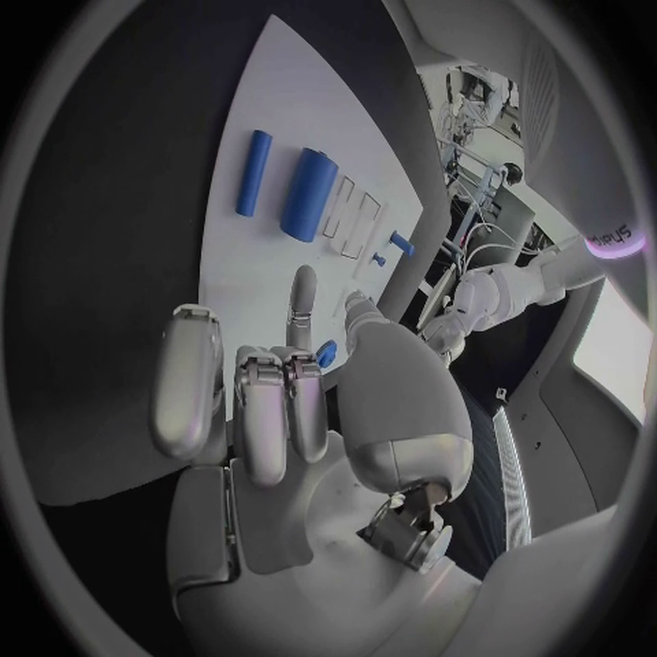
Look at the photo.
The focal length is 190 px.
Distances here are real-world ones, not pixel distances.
Please determine how far apart the spot at [382, 270] and the spot at [420, 214] are. Use a full sentence.
Answer: The actual distance between the spot at [382, 270] and the spot at [420, 214] is close to 14.7 centimeters.
Is the spot at [485, 372] more than 100 centimeters from where the picture was taken?
Answer: Yes
If I'm looking through this camera, how far away is the spot at [434, 208]? Use a full sentence.
Answer: The depth at the spot at [434, 208] is 38.8 centimeters.
The spot at [247, 255] vs the spot at [232, 145]: is the first one farther from the camera?
Answer: Yes
Taking 57 centimeters as the threshold, is the spot at [420, 214] beyond it from the camera?
Answer: No
Can you tell how far the spot at [382, 270] is from the camera? Use a full sentence.
Answer: Seen from the camera, the spot at [382, 270] lies at a depth of 34.8 centimeters.
How far away from the viewer does the spot at [445, 193] sit? Use a full sentence.
Answer: The z-distance from the camera to the spot at [445, 193] is 39.0 centimeters.
